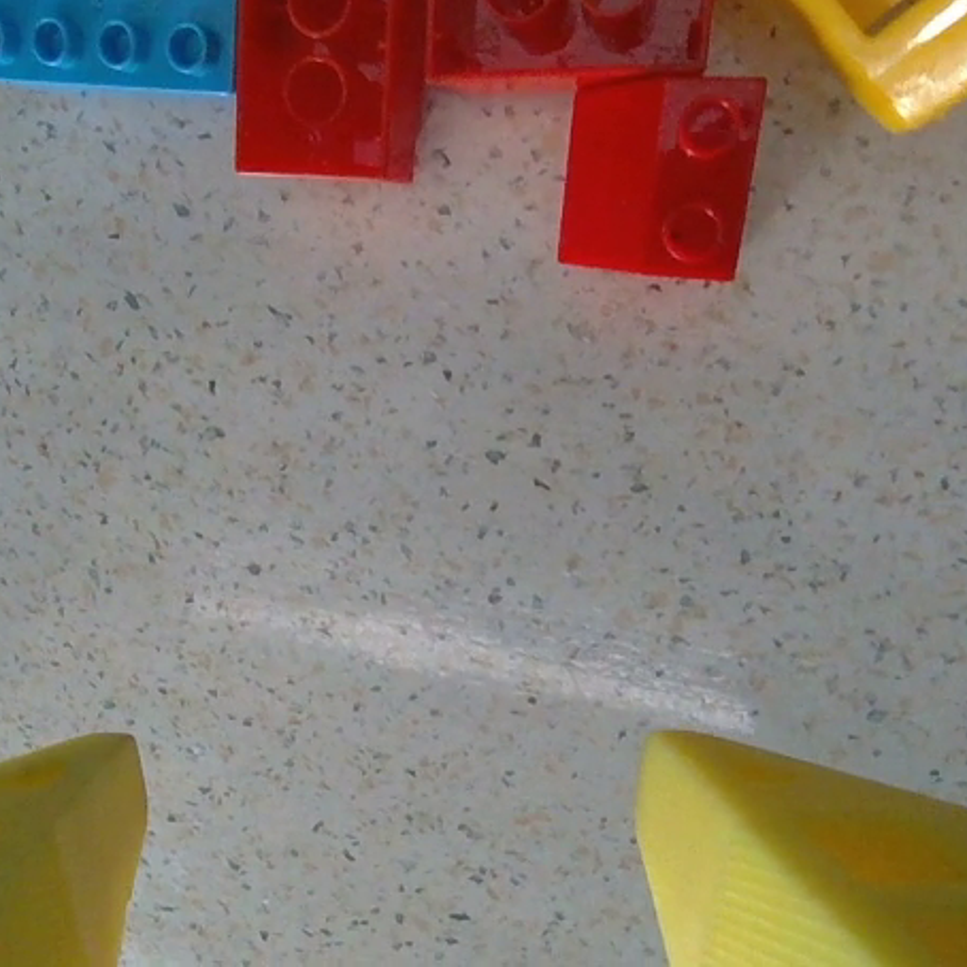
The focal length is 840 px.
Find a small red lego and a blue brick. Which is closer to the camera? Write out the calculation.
Small red lego: pixel (663, 148), depth ≈ 13.5 cm
Blue brick: pixel (133, 18), depth ≈ 16.7 cm
Comparison: 13.5 < 16.7
Closer: small red lego
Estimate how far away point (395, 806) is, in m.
0.22
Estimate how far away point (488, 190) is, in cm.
17.4
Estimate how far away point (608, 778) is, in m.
0.20
